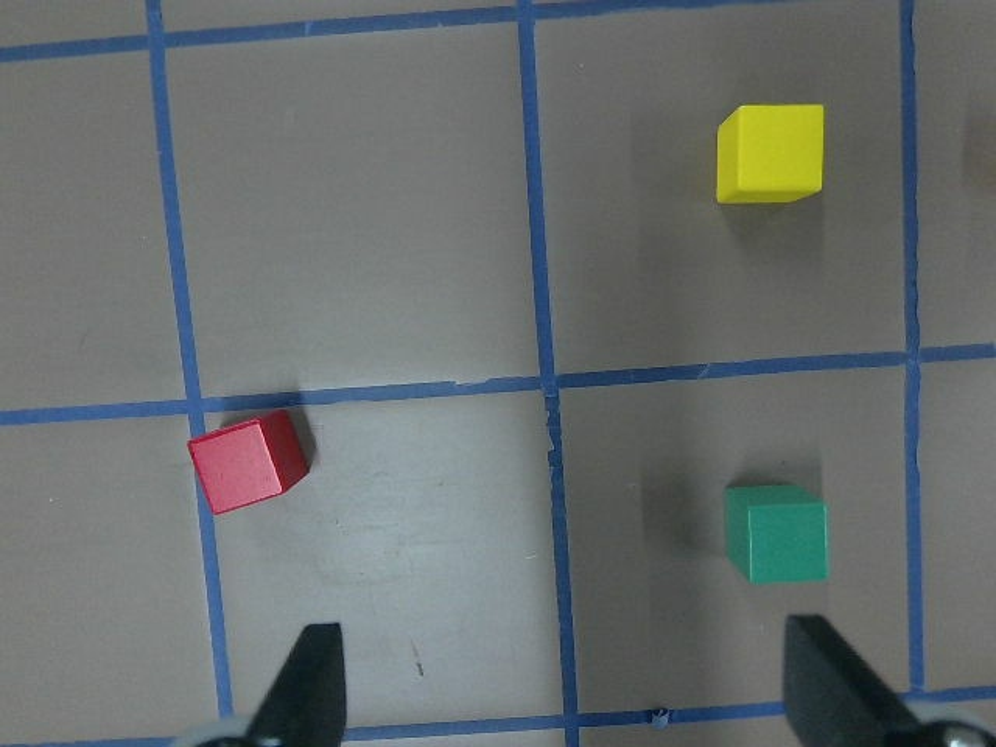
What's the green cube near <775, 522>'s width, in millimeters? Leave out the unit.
63
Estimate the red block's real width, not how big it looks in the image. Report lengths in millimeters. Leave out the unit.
63
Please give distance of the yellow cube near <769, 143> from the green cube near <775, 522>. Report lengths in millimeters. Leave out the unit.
224
